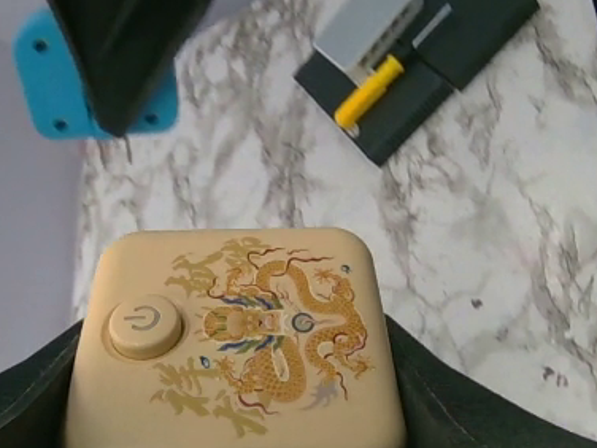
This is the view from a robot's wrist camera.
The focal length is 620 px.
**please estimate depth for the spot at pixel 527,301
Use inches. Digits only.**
19.9

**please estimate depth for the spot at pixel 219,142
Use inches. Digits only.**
30.7

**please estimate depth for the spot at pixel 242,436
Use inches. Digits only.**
3.7

